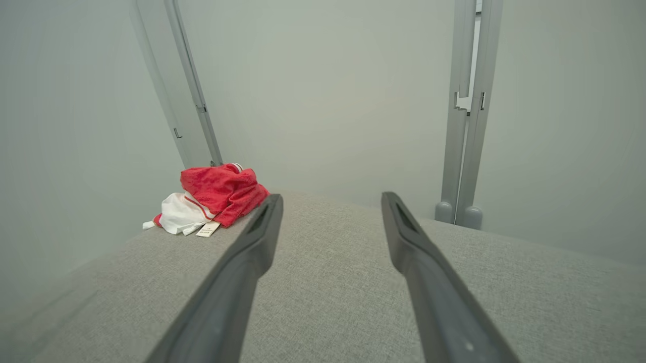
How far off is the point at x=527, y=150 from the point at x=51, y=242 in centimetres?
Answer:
114.1 centimeters
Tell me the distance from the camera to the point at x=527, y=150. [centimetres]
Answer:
48.4 centimeters
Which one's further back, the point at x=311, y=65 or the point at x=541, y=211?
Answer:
the point at x=311, y=65
